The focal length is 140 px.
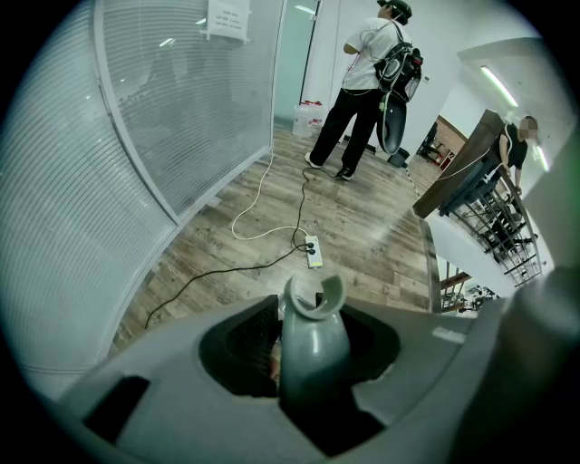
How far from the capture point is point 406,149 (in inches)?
69.84

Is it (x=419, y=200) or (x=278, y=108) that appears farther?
(x=278, y=108)

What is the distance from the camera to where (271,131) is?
1415 millimetres

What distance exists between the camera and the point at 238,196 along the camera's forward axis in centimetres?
107.7

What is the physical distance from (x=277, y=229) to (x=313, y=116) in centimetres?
201.2

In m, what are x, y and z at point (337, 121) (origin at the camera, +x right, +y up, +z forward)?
(0.408, 1.001, 1.046)

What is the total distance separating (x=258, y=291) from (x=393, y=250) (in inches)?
41.62

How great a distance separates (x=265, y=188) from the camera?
3.809 feet

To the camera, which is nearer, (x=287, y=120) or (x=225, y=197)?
(x=225, y=197)

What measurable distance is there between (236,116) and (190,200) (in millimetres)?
764

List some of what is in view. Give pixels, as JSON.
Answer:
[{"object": "smooth grey-green plastic dustpan handle", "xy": [314, 325]}, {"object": "white paper sheet", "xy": [227, 16]}]

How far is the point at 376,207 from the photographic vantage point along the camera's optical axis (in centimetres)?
122.3

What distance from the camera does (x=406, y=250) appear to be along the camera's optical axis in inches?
38.81

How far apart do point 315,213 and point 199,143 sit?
38.77 inches

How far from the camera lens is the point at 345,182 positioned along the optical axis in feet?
4.529

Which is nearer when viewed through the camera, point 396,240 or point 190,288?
point 190,288

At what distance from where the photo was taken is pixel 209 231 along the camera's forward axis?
0.866 metres

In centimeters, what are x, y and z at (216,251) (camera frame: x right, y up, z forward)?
(-48.9, -13.9, 79.5)
